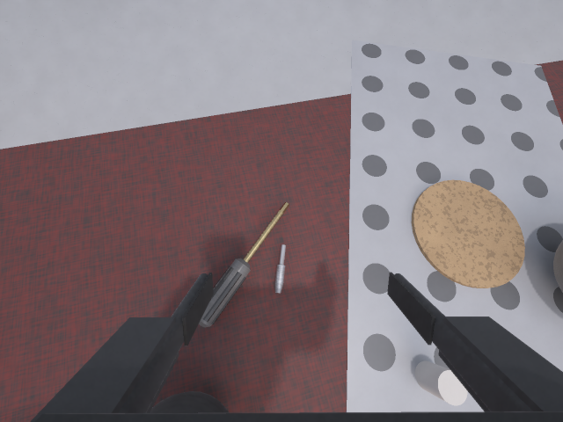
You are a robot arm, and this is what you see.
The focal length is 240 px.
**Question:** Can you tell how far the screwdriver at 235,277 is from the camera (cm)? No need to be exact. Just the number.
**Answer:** 19

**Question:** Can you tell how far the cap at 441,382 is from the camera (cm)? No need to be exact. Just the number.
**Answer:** 16

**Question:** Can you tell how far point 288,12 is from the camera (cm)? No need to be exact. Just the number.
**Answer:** 127

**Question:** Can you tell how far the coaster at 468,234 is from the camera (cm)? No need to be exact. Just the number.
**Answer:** 23

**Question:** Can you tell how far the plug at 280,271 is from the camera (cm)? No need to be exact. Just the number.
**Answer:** 20

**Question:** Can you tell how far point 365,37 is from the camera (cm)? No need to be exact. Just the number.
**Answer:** 124

